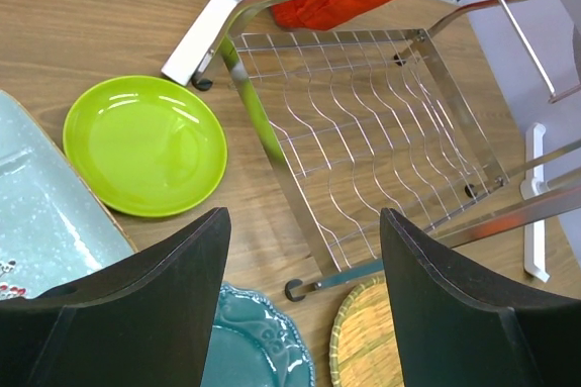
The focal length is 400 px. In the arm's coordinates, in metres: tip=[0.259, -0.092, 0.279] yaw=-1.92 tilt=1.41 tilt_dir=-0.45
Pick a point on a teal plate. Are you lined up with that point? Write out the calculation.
Teal plate: at (260, 362)
Going straight down, the gripper lands at: (155, 309)
Gap right in the picture ≈ 0.102 m
Gap up in the picture ≈ -0.040 m
Picture right, in the arm's axes = (cos(yaw), sin(yaw)) = (cos(-1.92), sin(-1.92)) = (-0.342, -0.940)
Picture up, in the arm's axes = (-sin(yaw), cos(yaw)) = (0.940, -0.342)
Move = gap right * picture right + gap up * picture up = 0.102 * (-0.342, -0.940) + (-0.040) * (0.940, -0.342) = (-0.072, -0.082) m
Target = tip + move = (0.259, -0.092) + (-0.072, -0.082) = (0.187, -0.174) m
Length of the move = sqrt((-0.072)^2 + (-0.082)^2) = 0.109 m
Lined up (within 0.02 m)? 0.109 >= 0.02, so no
